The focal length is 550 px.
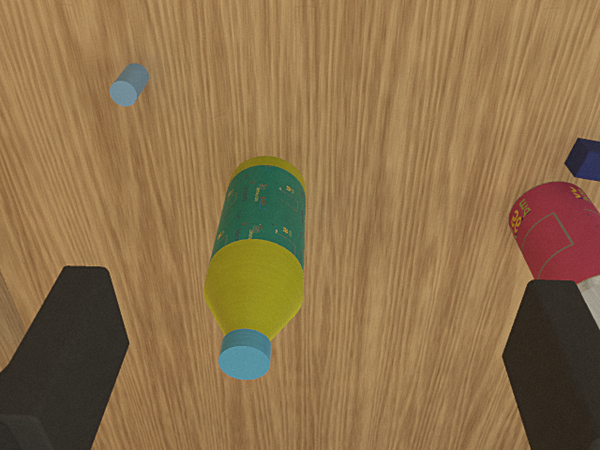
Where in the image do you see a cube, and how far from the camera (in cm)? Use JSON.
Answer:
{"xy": [584, 159], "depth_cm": 41.7}

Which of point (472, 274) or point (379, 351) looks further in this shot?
point (379, 351)

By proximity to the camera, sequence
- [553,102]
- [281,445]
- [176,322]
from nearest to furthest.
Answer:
1. [553,102]
2. [176,322]
3. [281,445]

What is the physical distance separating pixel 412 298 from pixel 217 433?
32.0 cm

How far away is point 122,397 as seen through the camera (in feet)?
2.112

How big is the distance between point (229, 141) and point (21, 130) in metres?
0.167

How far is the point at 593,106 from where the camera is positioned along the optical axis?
16.35 inches

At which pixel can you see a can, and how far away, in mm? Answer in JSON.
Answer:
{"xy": [560, 237], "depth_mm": 401}

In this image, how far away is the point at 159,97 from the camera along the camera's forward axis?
1.376ft

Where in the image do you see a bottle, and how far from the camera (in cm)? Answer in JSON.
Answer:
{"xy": [257, 262], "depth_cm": 34.1}

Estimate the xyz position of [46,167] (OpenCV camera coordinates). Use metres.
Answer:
(-0.213, -0.048, 0.459)

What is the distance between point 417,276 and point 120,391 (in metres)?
0.371

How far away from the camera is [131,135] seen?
17.30 inches

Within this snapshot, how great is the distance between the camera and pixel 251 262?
34.1 cm

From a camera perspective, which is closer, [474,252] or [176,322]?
[474,252]

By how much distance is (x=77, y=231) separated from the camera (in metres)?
0.498

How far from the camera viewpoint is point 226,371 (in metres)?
0.322

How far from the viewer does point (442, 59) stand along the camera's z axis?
397 millimetres

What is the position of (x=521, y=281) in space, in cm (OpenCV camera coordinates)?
(21.1, 5.4, 52.2)

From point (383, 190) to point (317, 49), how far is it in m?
0.134

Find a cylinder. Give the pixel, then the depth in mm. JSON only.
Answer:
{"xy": [129, 84], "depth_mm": 377}
